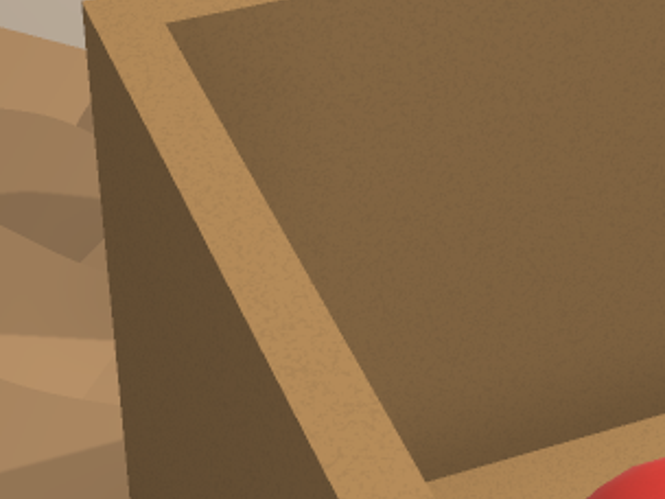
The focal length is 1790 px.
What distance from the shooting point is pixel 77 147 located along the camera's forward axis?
618mm

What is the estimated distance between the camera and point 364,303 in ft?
1.449

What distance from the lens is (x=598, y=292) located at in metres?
0.472

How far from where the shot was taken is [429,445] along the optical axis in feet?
1.596

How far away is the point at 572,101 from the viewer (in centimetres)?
42.5

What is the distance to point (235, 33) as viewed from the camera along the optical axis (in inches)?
14.81

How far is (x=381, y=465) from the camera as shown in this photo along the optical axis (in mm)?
277

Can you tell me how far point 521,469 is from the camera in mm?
500
